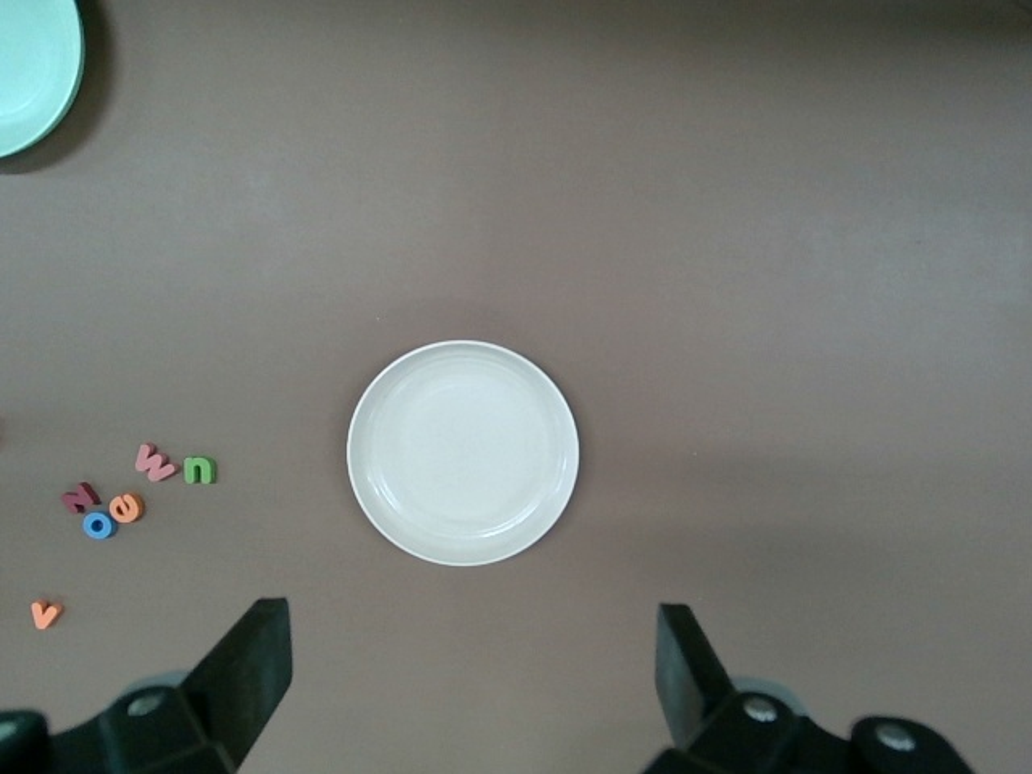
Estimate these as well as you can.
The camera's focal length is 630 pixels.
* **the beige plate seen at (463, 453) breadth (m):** 0.20
